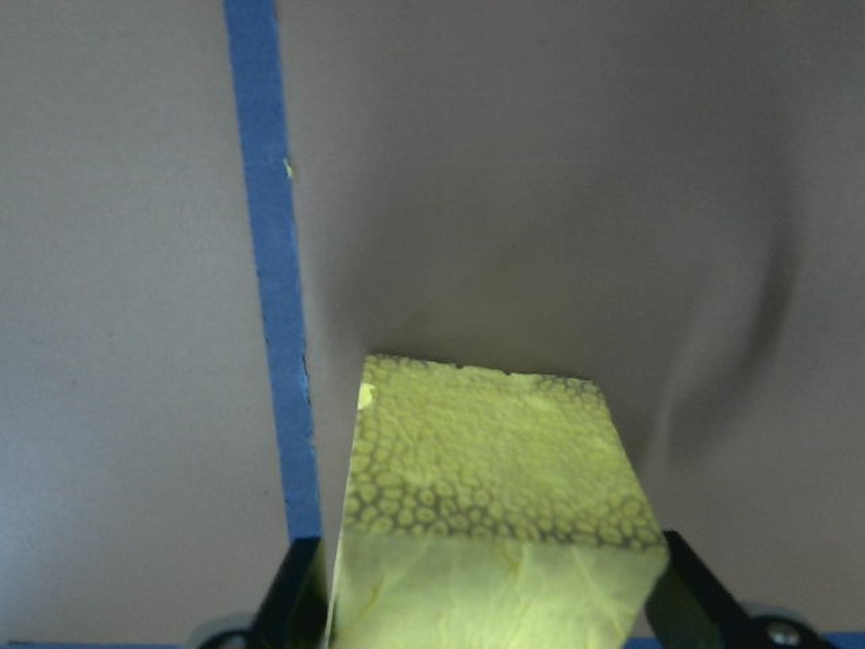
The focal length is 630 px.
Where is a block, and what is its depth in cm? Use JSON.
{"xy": [485, 514], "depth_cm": 10.9}
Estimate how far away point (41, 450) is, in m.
0.17
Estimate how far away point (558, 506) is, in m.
0.11
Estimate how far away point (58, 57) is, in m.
0.12
